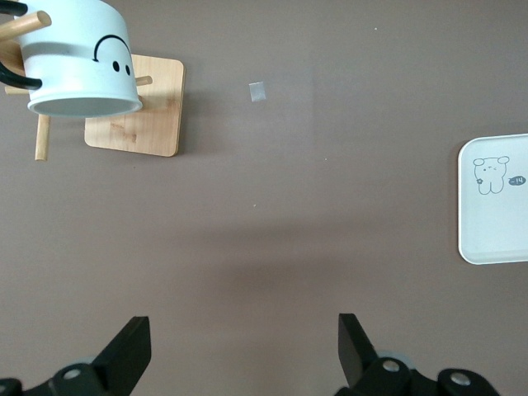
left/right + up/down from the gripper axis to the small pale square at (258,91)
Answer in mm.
The gripper should go 4 millimetres to the left and 215 millimetres up.
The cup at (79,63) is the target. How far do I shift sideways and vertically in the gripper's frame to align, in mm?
The alignment correction needed for the cup at (79,63) in the gripper frame is 146 millimetres to the left and 168 millimetres up.
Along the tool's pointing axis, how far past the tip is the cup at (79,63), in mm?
About 114 millimetres.
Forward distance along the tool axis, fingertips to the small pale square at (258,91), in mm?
That'd be 394 millimetres.
